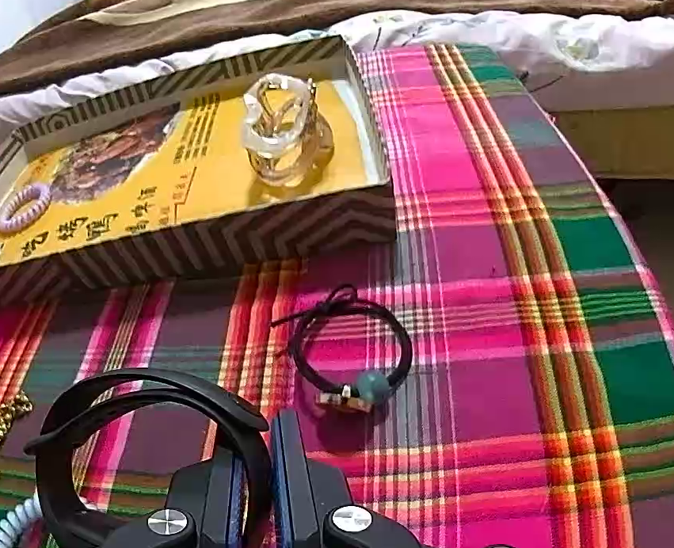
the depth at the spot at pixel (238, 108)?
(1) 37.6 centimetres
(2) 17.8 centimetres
1
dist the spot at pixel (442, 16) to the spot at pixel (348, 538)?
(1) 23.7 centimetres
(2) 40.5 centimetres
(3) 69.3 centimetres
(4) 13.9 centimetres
3
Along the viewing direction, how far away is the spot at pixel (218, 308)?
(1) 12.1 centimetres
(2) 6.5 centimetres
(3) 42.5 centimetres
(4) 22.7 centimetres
4
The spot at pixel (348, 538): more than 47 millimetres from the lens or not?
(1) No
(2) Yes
2
